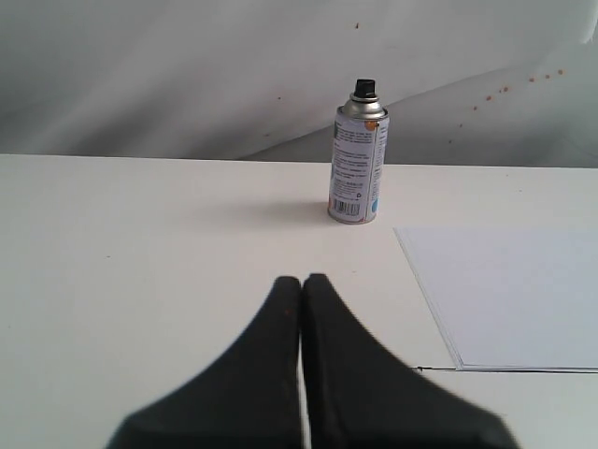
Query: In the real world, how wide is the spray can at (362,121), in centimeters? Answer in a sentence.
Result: The width across the spray can at (362,121) works out to 5.7 centimeters.
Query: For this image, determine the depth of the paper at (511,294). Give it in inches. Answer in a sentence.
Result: The distance between the lens and the paper at (511,294) is 17.6 inches.
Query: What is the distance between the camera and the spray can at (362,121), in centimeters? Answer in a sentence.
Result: The spray can at (362,121) has a depth from the camera of 48.4 centimeters.
